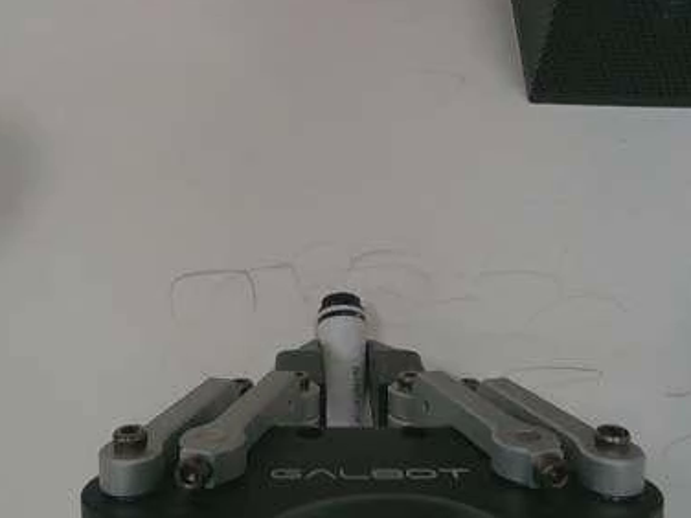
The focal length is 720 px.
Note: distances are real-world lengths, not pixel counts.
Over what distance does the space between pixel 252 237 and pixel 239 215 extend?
0.036 ft

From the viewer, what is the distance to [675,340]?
0.785 feet

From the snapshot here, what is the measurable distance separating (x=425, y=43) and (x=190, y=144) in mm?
112

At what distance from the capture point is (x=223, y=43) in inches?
12.24

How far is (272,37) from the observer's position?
312 mm

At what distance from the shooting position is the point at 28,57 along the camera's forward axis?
306 mm

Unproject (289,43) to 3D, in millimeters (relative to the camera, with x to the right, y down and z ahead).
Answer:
(-25, -96, 311)

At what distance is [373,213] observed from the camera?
0.264 metres

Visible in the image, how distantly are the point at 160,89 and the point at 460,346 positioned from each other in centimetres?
16.3

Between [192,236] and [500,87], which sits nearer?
[192,236]

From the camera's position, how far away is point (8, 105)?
29.2 centimetres

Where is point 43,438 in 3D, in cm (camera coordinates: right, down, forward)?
(-9.4, 5.5, 22.2)

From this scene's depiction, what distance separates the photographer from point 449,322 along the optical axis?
242 mm

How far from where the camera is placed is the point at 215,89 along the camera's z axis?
29.6 centimetres

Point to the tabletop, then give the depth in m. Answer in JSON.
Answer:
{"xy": [190, 175], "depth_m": 0.273}

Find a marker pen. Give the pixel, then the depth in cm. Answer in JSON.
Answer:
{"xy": [340, 338], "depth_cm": 21.6}

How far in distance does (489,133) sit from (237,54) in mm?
114

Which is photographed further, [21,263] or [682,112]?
[682,112]
